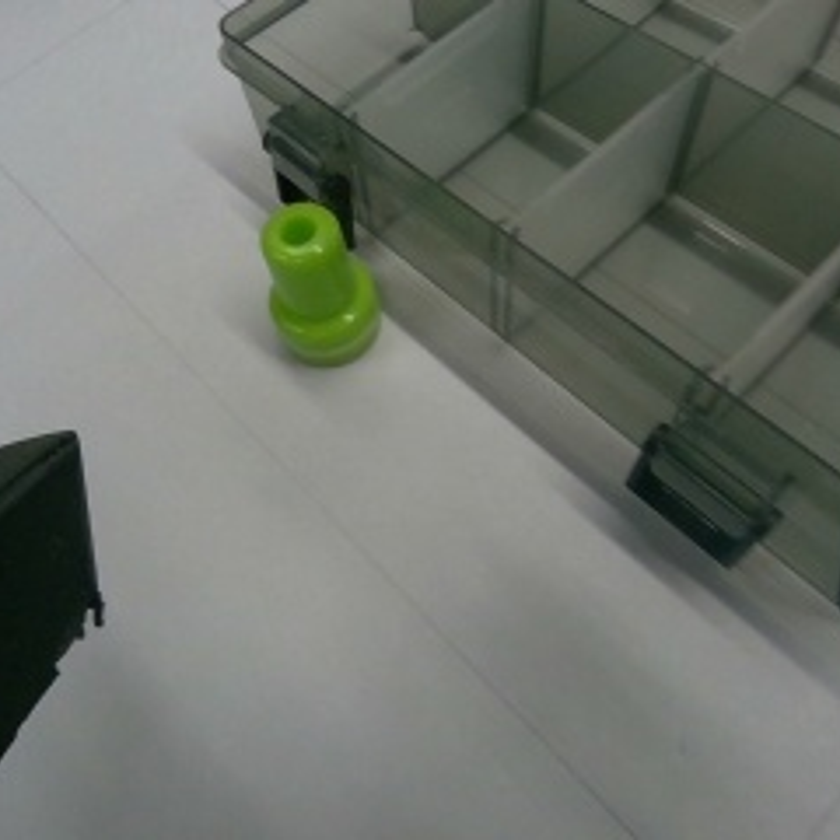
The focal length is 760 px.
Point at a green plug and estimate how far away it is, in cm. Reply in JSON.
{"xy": [327, 302], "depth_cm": 17.4}
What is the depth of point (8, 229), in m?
0.22
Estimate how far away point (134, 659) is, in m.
0.17
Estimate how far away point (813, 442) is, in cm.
16.6
